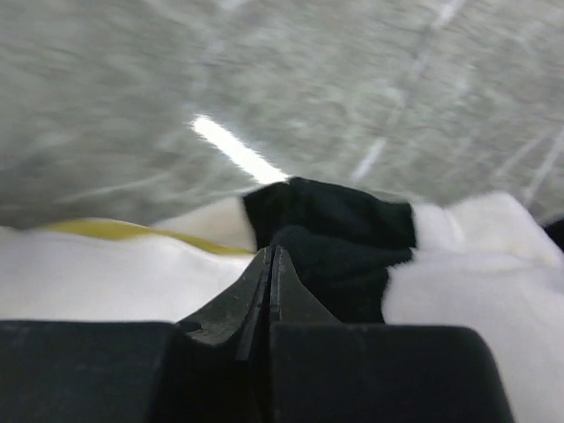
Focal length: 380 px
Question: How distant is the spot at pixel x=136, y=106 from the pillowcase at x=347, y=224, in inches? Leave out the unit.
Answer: 6.5

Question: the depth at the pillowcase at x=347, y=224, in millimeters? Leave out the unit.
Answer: 223

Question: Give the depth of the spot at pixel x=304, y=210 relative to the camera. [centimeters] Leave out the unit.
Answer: 22.8

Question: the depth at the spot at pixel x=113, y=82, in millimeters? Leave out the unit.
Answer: 266

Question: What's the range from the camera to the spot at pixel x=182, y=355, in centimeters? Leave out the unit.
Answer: 3.7

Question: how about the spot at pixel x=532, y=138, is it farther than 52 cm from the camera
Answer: no

